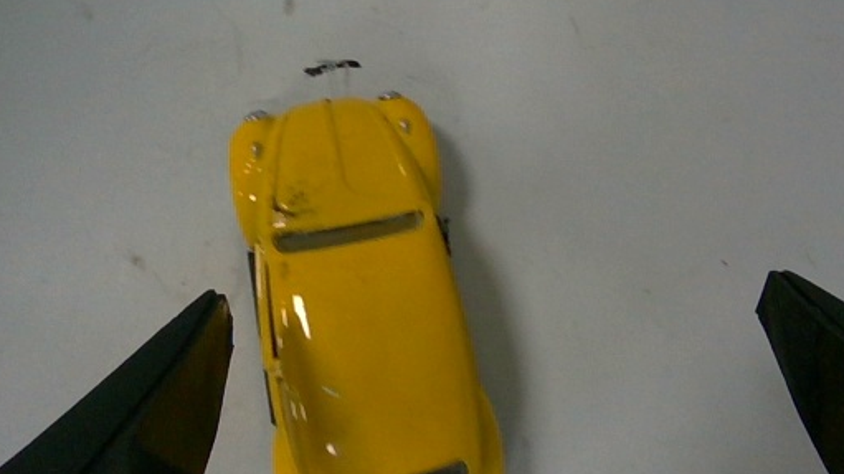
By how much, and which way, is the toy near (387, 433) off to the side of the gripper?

left: 0.5in

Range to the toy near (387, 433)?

4.5in

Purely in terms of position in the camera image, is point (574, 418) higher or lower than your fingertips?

lower

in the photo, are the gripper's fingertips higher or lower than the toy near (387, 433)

higher

